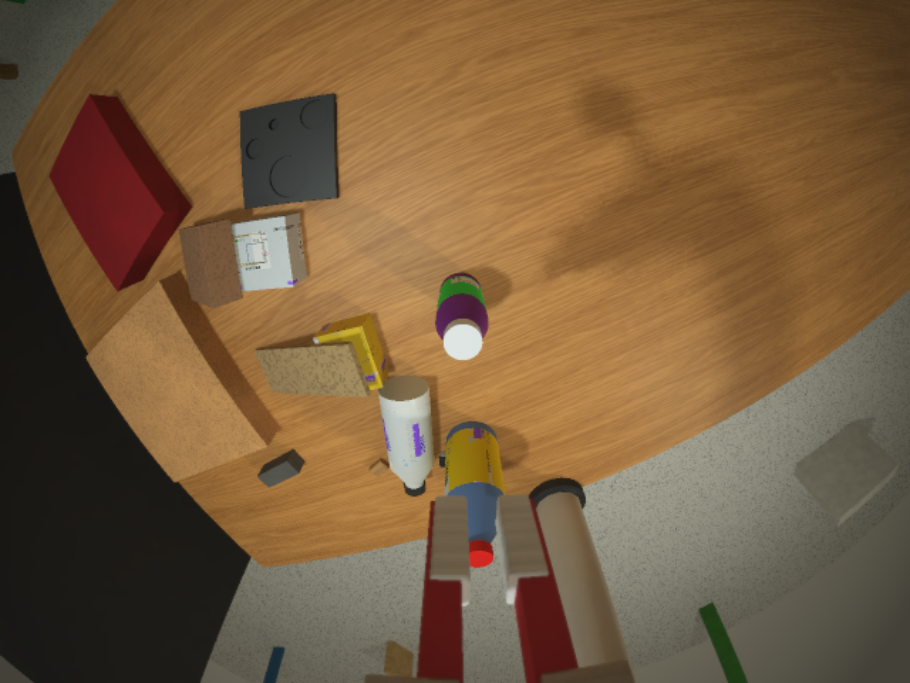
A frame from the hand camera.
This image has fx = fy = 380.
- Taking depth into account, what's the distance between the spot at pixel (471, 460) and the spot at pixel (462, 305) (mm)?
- 192 mm
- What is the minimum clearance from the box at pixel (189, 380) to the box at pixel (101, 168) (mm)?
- 27 mm
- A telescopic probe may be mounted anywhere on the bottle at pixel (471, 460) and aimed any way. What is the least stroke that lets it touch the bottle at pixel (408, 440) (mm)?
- 15 mm
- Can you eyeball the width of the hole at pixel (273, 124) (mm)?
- 13 mm
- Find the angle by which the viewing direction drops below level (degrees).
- 67 degrees
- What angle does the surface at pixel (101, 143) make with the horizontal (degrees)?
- 0 degrees
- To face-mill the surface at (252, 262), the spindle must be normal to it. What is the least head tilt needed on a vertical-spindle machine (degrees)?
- 0 degrees
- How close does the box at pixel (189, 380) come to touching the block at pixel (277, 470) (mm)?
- 40 mm
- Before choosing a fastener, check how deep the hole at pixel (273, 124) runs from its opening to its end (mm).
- 7 mm
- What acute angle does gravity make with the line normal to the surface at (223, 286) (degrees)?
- 56 degrees
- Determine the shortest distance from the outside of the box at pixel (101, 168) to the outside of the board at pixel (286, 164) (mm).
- 83 mm
